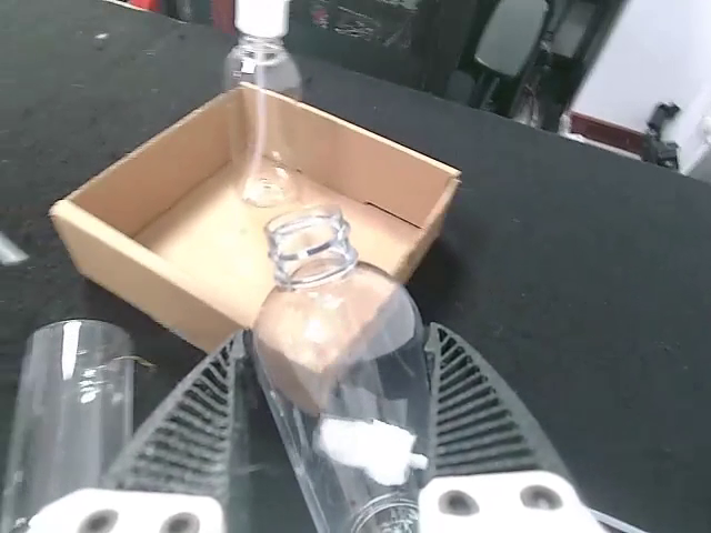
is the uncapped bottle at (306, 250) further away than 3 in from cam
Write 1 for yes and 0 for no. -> 1
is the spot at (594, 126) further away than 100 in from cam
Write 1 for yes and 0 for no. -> 0
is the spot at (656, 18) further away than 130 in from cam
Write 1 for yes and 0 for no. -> 0
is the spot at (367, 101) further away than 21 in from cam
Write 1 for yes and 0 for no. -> 0
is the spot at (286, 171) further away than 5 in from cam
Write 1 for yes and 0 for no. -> 1
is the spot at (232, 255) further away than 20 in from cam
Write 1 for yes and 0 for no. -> 0
